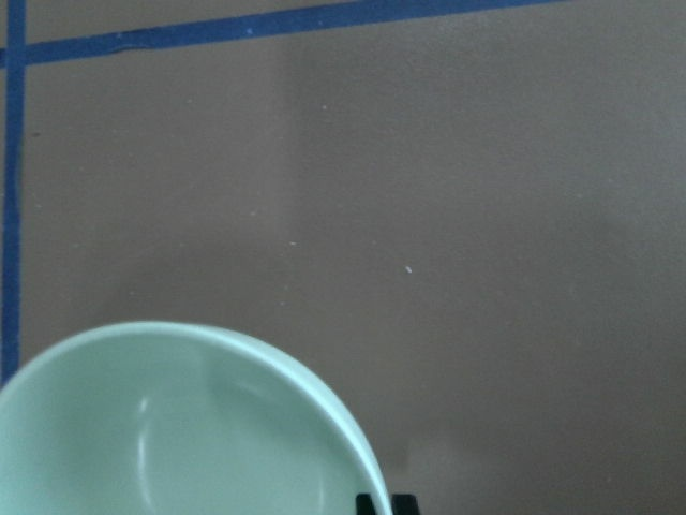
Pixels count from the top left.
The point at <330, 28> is 0.0cm above the tabletop.
